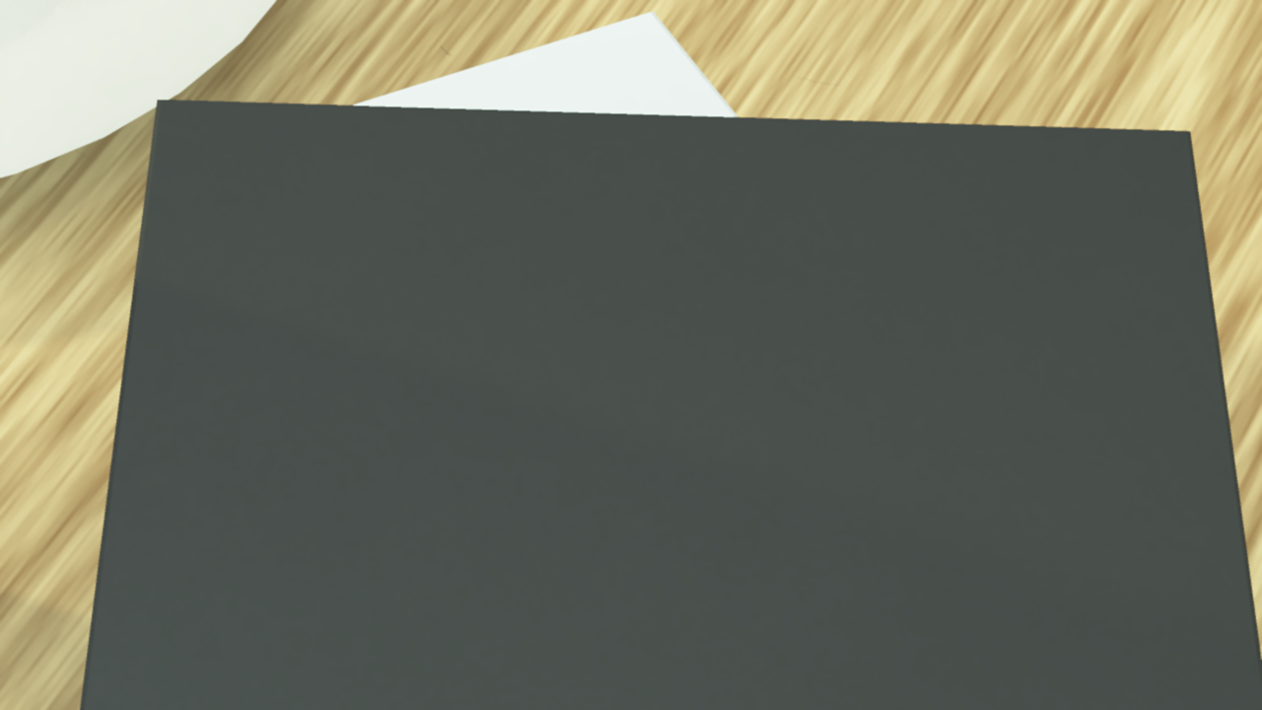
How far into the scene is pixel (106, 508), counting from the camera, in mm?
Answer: About 636 millimeters.
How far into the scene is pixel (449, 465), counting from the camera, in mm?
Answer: About 644 millimeters.
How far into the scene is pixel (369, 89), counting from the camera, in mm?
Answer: About 836 millimeters.
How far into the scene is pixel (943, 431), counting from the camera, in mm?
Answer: About 653 millimeters.
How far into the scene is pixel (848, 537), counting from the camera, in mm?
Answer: About 637 millimeters.
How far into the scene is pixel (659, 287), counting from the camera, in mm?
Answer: About 674 millimeters.
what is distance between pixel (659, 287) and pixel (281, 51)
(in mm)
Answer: About 191 millimeters.
